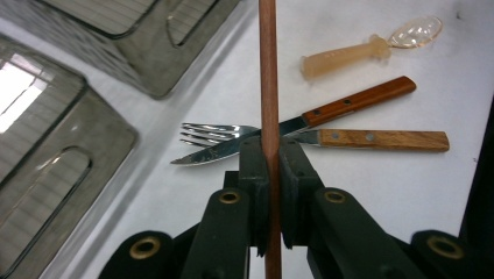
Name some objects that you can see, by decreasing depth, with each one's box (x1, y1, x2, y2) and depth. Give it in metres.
- beige plastic spoon: [301, 16, 443, 79]; 0.234 m
- wooden handled knife: [171, 77, 416, 166]; 0.204 m

